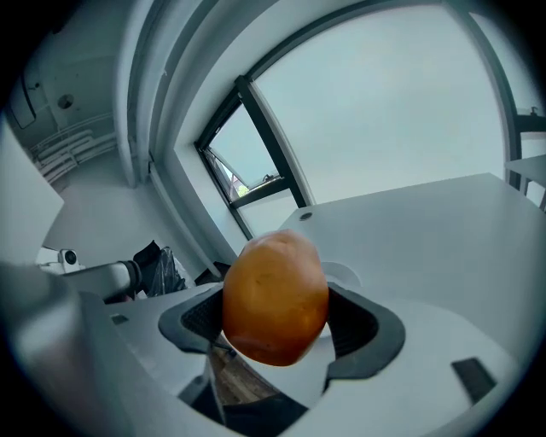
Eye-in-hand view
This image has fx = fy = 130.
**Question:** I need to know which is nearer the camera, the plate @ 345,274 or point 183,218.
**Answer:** plate @ 345,274

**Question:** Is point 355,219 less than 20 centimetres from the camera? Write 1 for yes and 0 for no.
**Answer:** 0

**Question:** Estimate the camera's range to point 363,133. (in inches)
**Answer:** 21.9

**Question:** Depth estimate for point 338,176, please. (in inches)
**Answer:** 30.5

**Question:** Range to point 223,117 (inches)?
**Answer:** 35.2

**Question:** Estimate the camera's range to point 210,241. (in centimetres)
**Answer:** 185.9

